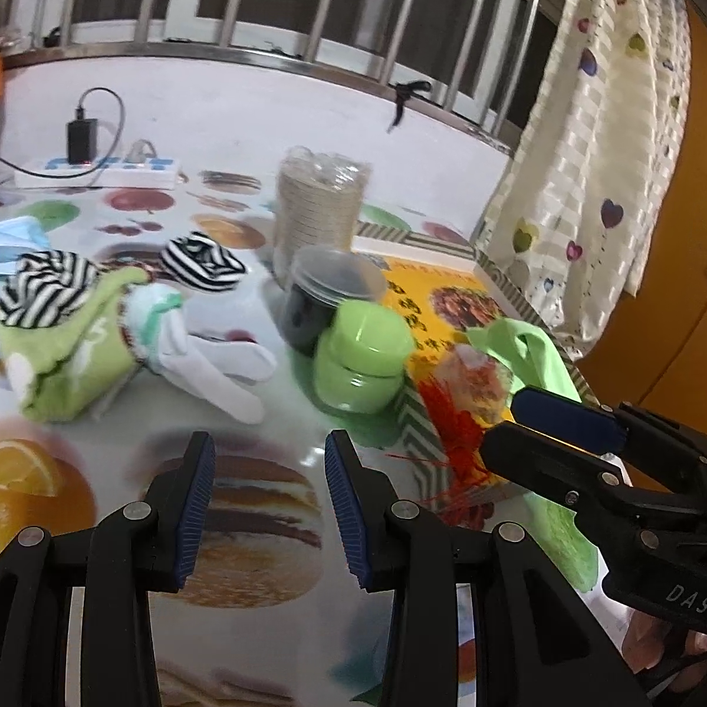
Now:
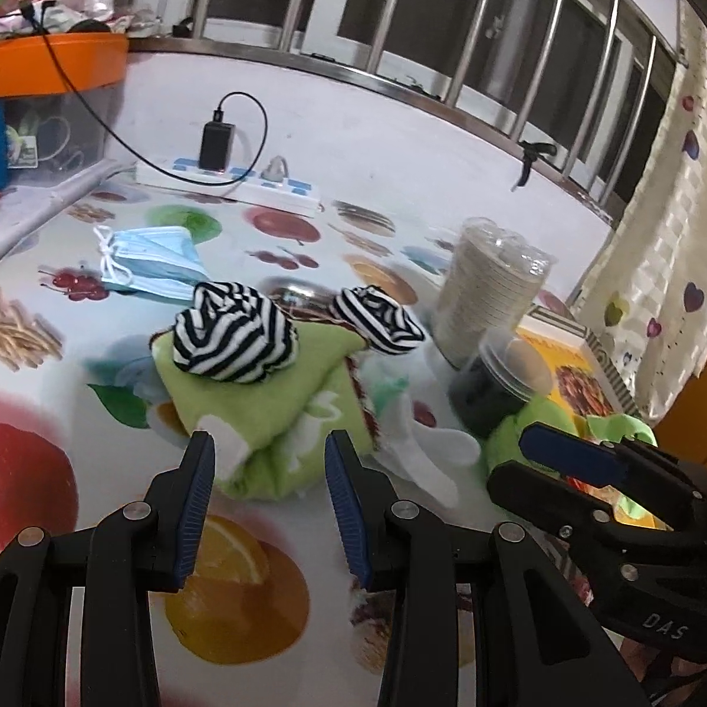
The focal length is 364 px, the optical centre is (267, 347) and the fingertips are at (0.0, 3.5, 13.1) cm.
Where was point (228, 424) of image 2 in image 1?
[24, 357]
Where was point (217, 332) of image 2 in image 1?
[28, 289]
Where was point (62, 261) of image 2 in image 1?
out of view
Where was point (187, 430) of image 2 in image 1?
[7, 373]
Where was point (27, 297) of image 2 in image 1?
out of view
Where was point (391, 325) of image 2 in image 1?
[211, 265]
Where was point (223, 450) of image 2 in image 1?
[19, 379]
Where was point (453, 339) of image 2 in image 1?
[285, 269]
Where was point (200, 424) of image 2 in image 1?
[9, 362]
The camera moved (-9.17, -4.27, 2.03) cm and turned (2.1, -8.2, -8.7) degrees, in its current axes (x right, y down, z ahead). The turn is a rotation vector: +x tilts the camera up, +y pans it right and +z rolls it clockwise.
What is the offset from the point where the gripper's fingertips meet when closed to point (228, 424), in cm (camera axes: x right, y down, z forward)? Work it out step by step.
Match in image 1: (24, 357)
Lens distortion: too large to triangulate
Estimated depth ≈ 16.8 cm
Right of the camera = (x - centre x) · depth / focal length = (228 - 267) · 16.8 / 364 = -1.8 cm
Down from the camera = (y - centre y) · depth / focal length = (424 - 347) · 16.8 / 364 = 3.6 cm
Offset = (right, down, depth) - fingertips = (-1.8, 3.6, 16.8) - (0.0, 3.5, 13.1) = (-1.8, 0.1, 3.7) cm
Between the fingers? no
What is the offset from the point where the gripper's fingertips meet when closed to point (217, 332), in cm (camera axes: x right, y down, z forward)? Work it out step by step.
Match in image 1: (28, 289)
Lens distortion: too large to triangulate
Estimated depth ≈ 19.0 cm
Right of the camera = (x - centre x) · depth / focal length = (217 - 267) · 19.0 / 364 = -2.6 cm
Down from the camera = (y - centre y) · depth / focal length = (332 - 347) · 19.0 / 364 = -0.8 cm
Offset = (right, down, depth) - fingertips = (-2.6, -0.8, 19.0) - (0.0, 3.5, 13.1) = (-2.6, -4.3, 5.9) cm
Between the fingers? no
